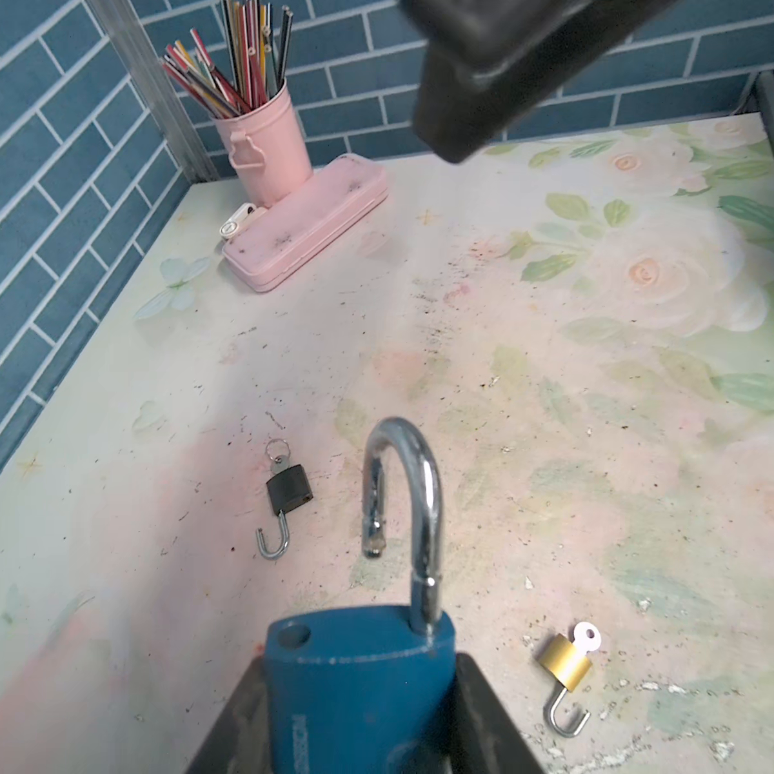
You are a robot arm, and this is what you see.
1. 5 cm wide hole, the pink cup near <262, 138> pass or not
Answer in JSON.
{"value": false}
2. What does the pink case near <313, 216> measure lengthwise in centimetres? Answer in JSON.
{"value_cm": 20.6}
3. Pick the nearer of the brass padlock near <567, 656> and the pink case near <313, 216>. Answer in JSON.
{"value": "brass padlock"}
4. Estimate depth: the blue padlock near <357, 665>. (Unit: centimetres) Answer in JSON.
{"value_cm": 8.0}
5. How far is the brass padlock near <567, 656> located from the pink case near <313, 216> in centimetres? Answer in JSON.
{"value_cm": 45.3}
